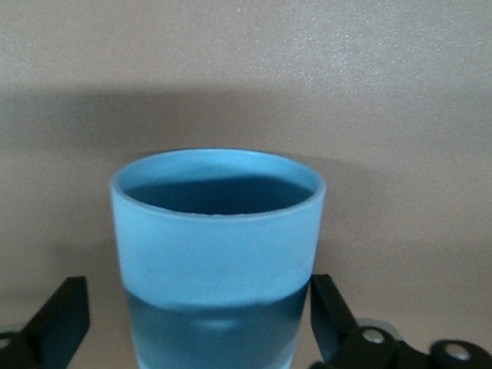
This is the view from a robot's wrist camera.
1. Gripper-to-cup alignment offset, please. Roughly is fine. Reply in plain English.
1 cm right and 4 cm up should do it.
